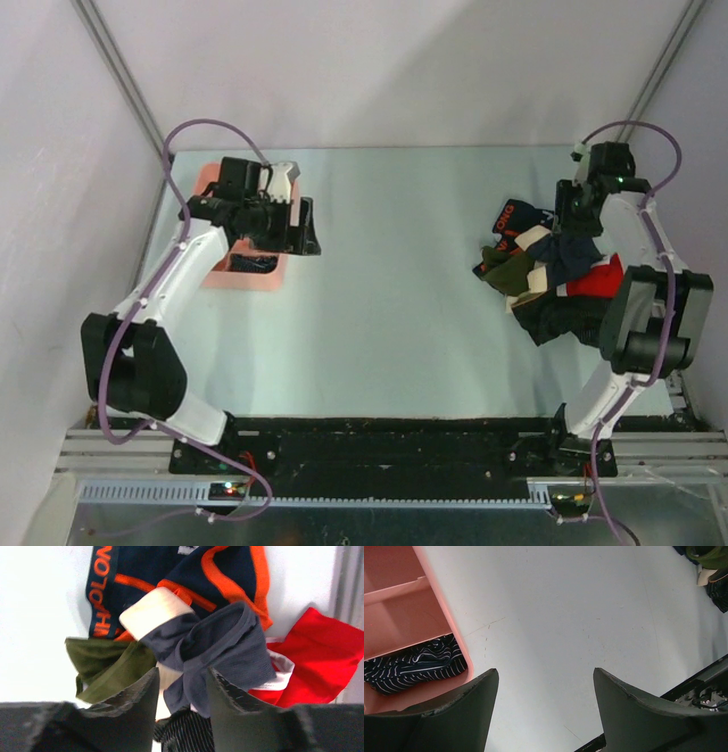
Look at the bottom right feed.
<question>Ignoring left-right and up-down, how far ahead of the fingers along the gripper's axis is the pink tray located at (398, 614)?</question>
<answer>107 millimetres.</answer>
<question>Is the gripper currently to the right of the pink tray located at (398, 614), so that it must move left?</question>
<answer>Yes.</answer>
